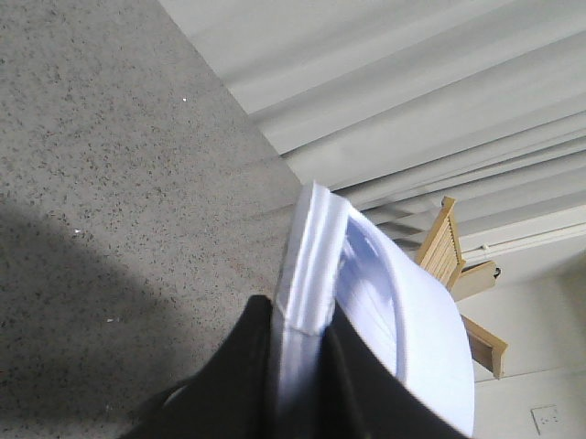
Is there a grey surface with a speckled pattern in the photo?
Yes, there is.
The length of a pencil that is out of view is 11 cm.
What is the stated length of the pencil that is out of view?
The stated length of the pencil is 11 cm.
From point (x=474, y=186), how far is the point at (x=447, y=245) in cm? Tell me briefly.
My estimate is 15.6 cm.
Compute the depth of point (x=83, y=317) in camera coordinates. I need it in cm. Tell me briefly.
It's roughly 28.1 cm from the lens.
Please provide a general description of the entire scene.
The photo is a tilted close-up view across a speckled surface, with a smooth, curved object and dark, blurred shapes near the bottom edge. Pale, folded material hangs in the background, and part of a wooden structure is visible toward the right.
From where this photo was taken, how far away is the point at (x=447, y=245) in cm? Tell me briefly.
106.9 cm or so.
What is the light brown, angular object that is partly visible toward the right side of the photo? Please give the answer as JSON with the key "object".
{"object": "part of a wooden structure"}
